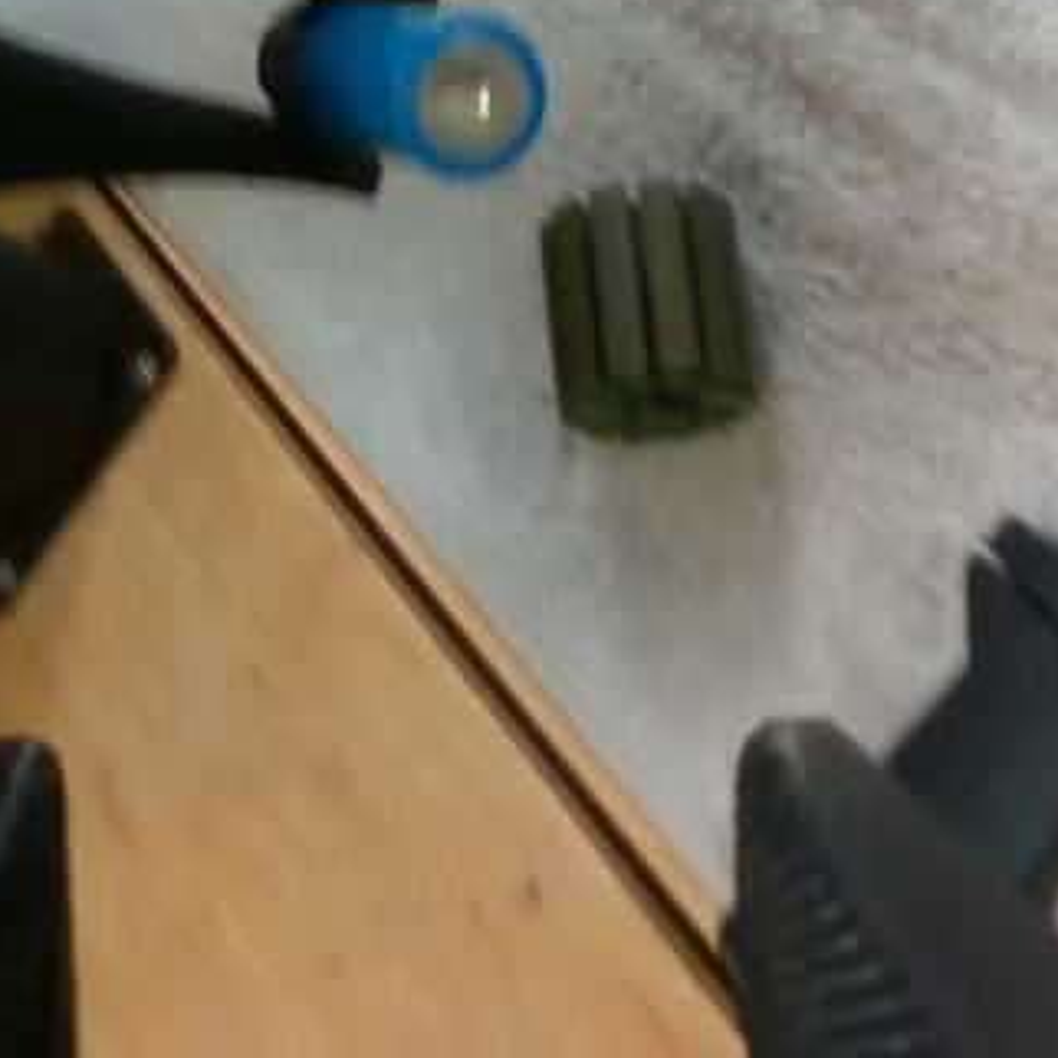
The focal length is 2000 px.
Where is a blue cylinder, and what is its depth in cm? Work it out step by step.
Position in the image: (428, 87)
Edges: (412, 155), (429, 12)
Span in the image = sqrt((429 - 412)**2 + (155 - 12)**2) = 144 px
True span ~ 1.7 cm
Depth = focal length * true span / span in the image = 2000 * 1.7 / 144 = 23.6 cm
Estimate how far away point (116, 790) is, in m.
0.495
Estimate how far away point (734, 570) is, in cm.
39.3
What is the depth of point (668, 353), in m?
0.379
